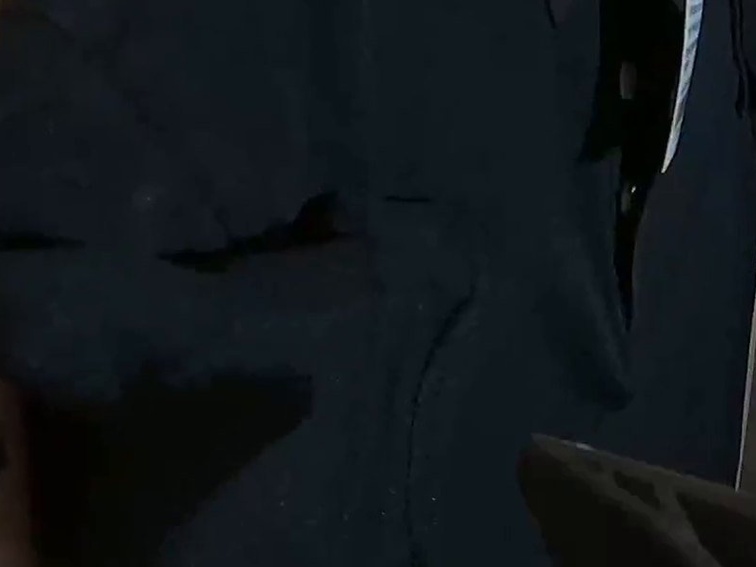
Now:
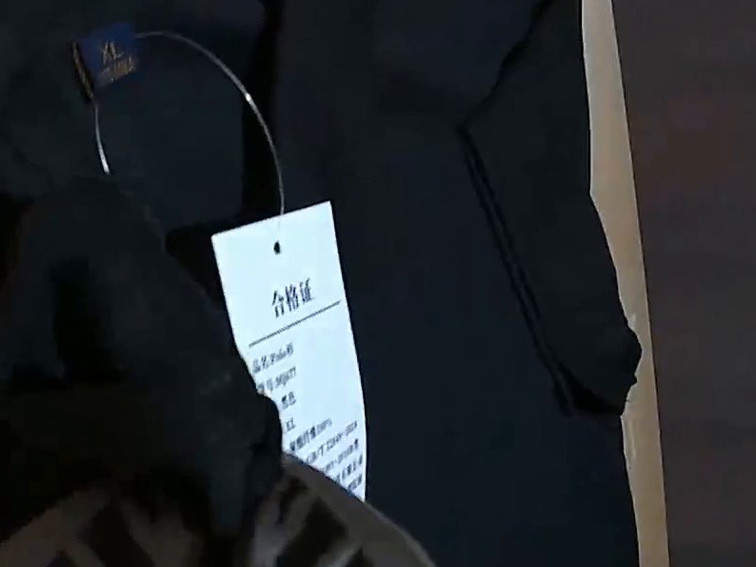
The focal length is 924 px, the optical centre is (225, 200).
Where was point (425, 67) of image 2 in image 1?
out of view
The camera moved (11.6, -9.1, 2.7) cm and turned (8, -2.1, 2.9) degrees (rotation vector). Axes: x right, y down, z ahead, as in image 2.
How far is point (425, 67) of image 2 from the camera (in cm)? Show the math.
Same point in image 1: out of view, so can't triangulate
Estimated depth ≈ 30.5 cm
